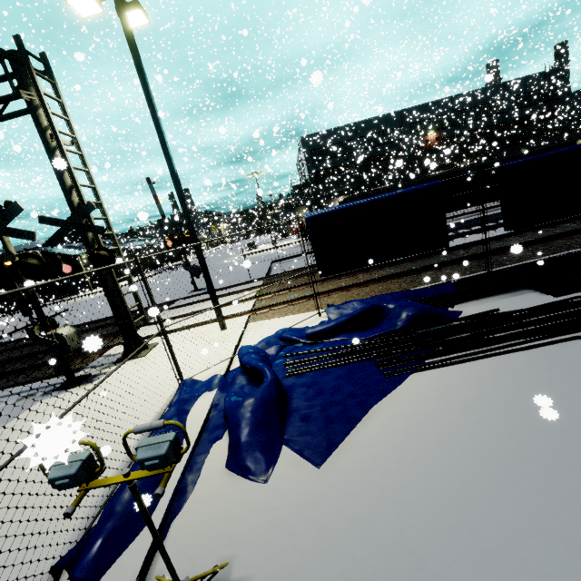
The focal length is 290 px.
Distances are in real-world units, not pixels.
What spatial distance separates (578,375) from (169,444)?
550 centimetres

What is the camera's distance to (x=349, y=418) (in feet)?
14.6

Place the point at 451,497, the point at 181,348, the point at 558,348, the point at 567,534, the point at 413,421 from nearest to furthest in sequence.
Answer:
the point at 567,534 < the point at 451,497 < the point at 413,421 < the point at 558,348 < the point at 181,348

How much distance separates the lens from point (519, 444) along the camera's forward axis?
3.42m

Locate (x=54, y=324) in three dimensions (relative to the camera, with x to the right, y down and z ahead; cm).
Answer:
(-679, 98, 837)

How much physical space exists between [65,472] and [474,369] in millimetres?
5541

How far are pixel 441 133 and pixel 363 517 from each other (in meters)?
56.2

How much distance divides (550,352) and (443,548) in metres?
3.93

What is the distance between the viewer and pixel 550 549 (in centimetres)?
244

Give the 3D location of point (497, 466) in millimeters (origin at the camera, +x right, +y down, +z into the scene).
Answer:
(2304, 1951, 3227)

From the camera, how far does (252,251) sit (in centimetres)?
3997

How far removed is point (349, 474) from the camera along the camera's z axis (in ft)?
11.8

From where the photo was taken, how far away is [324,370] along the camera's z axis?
5875 millimetres

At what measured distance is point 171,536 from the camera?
337 centimetres

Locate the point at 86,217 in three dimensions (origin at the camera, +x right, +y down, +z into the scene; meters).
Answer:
(-5.84, -2.09, 8.32)

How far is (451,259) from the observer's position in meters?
11.4

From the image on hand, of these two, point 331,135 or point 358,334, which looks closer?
point 358,334

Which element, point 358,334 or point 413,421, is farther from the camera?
point 358,334

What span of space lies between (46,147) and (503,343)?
12.1 meters

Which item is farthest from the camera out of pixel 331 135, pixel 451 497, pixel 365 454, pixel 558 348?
pixel 331 135

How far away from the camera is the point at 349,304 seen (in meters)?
8.36

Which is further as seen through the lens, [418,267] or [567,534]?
[418,267]

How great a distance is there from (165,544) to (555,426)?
15.7 ft
